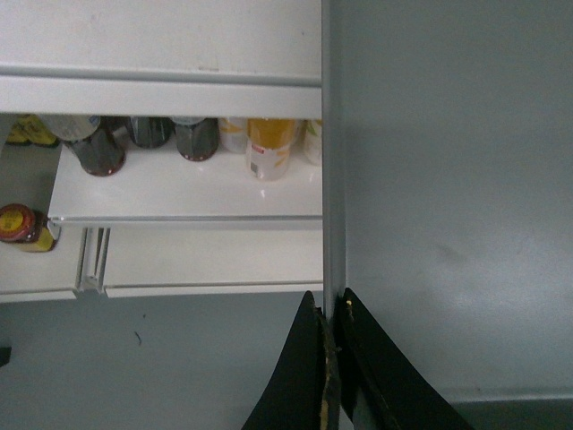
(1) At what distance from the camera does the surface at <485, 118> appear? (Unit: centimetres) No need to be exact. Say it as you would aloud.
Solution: Twelve centimetres.
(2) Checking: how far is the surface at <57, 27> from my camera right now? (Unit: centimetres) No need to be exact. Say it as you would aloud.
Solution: Twenty-seven centimetres.
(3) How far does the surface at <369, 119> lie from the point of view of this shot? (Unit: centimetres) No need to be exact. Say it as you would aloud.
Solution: Eleven centimetres.
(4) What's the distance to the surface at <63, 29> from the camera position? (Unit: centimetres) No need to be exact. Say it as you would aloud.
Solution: Twenty-seven centimetres.
